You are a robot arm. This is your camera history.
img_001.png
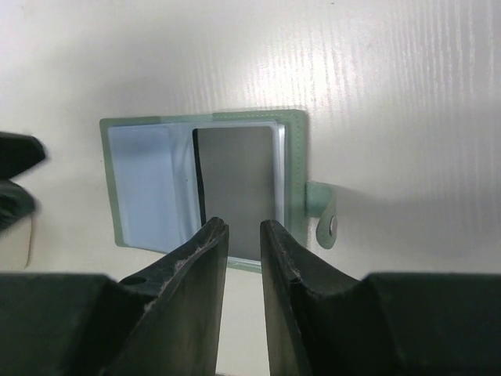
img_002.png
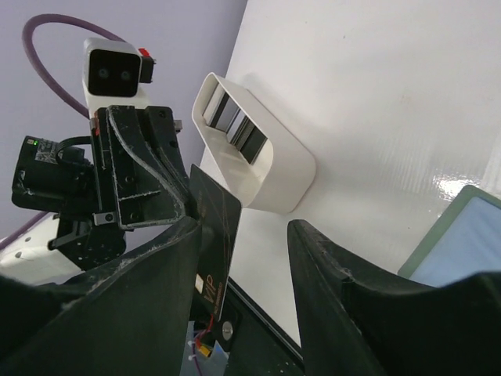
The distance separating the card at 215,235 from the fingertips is 3.1 cm.
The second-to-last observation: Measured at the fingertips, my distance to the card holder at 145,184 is 10.9 cm.
